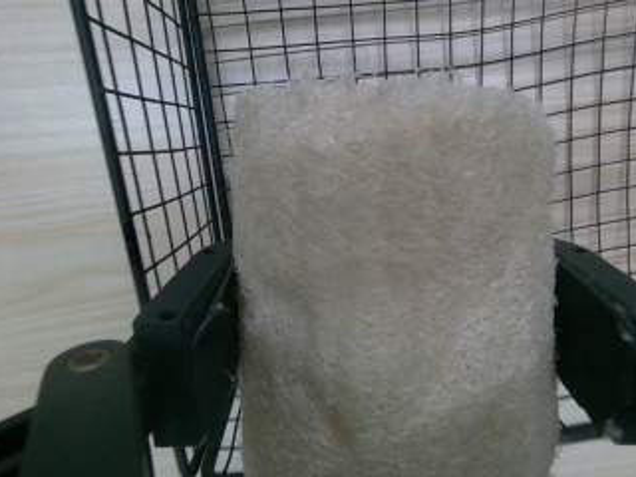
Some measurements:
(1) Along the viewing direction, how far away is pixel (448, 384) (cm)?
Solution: 6.7
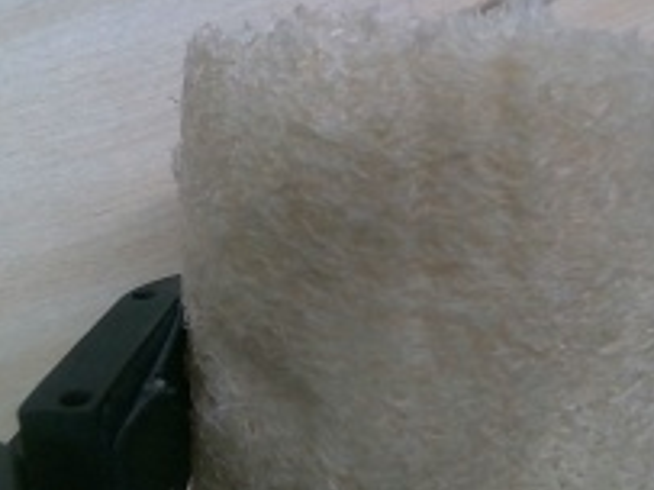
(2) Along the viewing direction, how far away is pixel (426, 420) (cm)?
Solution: 6.7
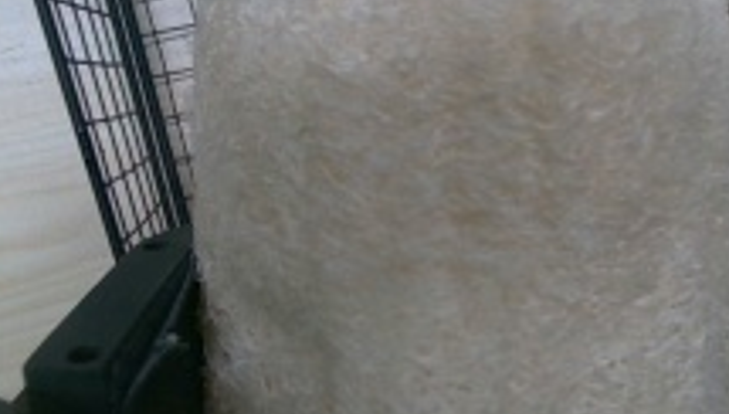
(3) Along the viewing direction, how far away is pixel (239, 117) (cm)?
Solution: 7.1
